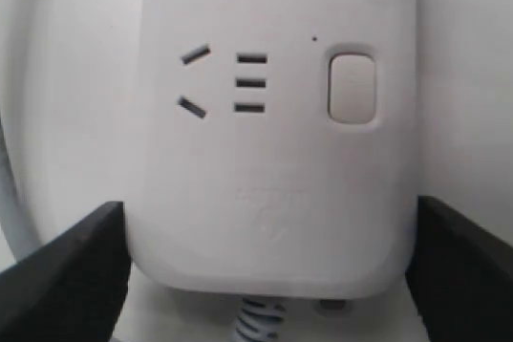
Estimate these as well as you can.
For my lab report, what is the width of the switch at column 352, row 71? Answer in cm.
1.1 cm
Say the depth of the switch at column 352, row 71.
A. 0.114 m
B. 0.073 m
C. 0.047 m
A.
